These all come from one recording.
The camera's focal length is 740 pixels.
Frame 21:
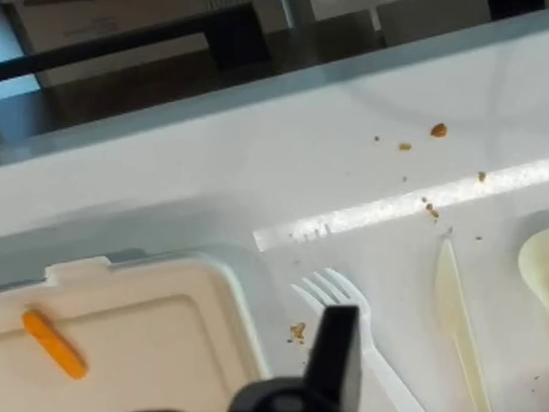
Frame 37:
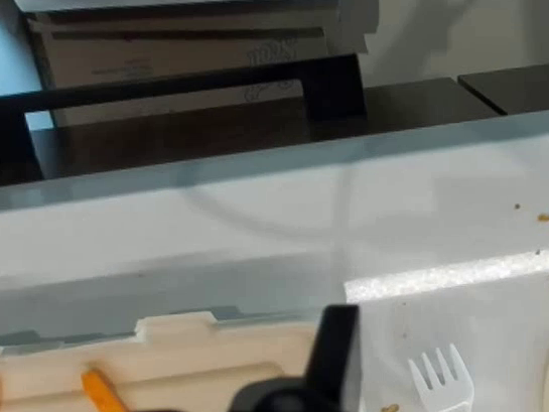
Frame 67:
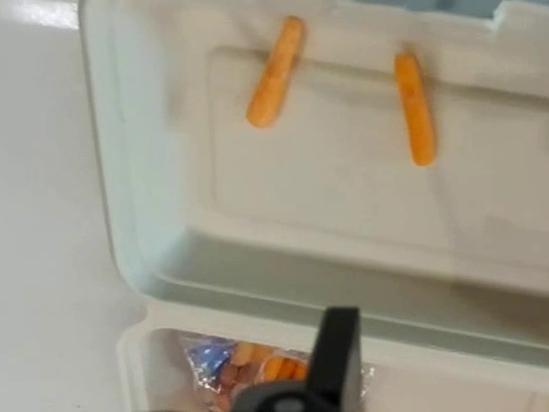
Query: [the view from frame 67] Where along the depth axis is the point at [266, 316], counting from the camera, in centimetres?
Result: Its depth is about 32.3 cm.
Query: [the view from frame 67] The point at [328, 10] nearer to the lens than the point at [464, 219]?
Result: Yes.
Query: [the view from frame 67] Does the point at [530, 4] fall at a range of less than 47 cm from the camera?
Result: Yes.
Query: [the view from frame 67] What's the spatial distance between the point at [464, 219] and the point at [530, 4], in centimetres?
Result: They're about 10.2 cm apart.
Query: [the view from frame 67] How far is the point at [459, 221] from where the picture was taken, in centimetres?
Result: I'd say 30.6 cm.
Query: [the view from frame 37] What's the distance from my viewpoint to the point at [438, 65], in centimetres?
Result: Estimated at 73.8 cm.
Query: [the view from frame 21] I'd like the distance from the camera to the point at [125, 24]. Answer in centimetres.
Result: 70.9 cm, roughly.
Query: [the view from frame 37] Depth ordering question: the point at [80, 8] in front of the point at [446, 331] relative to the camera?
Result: No.
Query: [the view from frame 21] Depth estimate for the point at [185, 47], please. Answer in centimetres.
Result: The depth is 51.0 cm.
